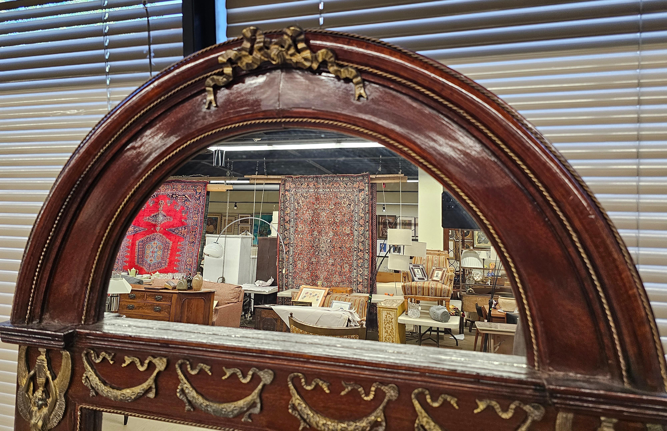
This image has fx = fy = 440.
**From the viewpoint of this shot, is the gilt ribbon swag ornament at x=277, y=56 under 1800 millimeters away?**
yep

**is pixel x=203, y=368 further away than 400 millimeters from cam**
yep

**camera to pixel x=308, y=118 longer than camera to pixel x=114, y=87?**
nope

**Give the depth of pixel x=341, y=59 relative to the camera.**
approximately 744 millimeters

